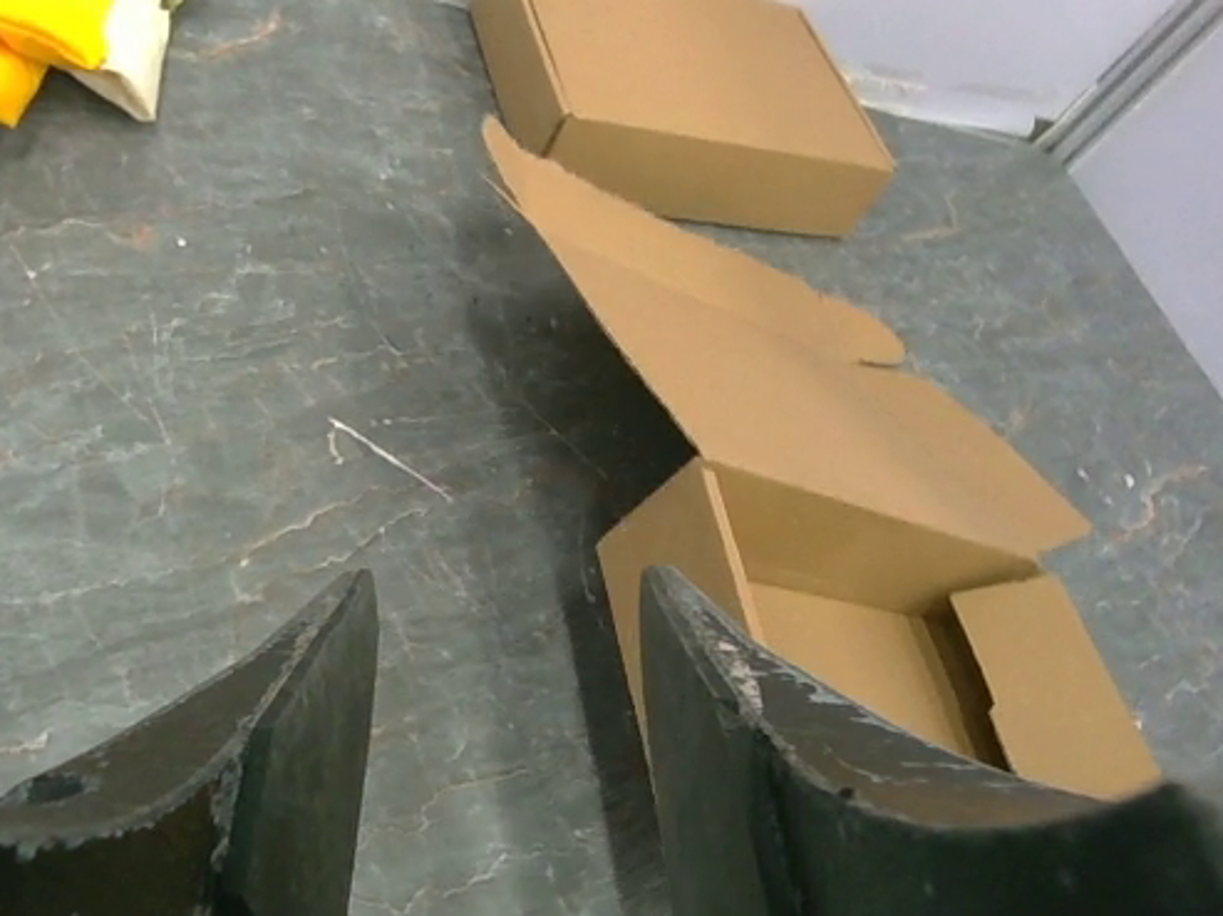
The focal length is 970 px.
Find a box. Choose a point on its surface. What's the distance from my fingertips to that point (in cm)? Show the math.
Where the fingertips would meet: at (495, 590), depth ~ 14.9 cm
Box: at (690, 95), depth ~ 61.1 cm
Ahead = object depth - fingertip depth = 61.1 - 14.9 = 46.2 cm
Right of the fingertips ~ 11.6 cm
Down from the fingertips ~ -25.3 cm
Distance = sqrt(ahead**2 + right**2 + down**2) = sqrt(46.2**2 + 11.6**2 + (-25.3)**2) = 53.9 cm
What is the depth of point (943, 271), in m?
0.737
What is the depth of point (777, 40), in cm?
70.0
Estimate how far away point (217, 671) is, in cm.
37.4
